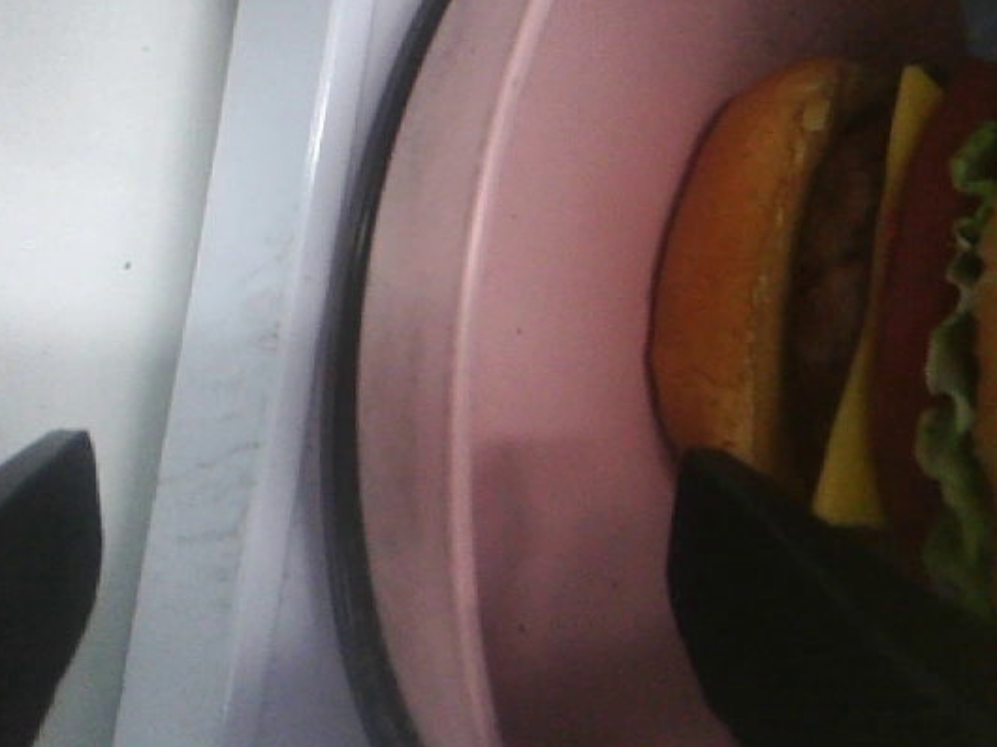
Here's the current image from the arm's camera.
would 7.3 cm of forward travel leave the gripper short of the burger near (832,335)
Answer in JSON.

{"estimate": false}

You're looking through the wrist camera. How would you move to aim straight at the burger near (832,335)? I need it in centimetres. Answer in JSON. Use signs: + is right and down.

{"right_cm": 7.3, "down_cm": -0.4}

